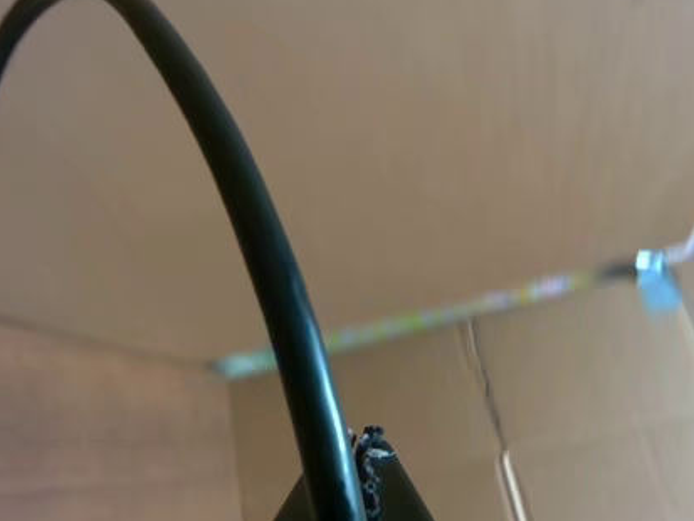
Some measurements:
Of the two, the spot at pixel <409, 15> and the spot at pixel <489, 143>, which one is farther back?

The spot at pixel <489, 143>

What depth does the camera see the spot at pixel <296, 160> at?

40.5 cm

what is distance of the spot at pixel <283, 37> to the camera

29.5 cm

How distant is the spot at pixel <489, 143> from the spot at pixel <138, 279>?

36.1 cm

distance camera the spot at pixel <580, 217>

61.9 cm

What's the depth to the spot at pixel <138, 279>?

55.1 cm

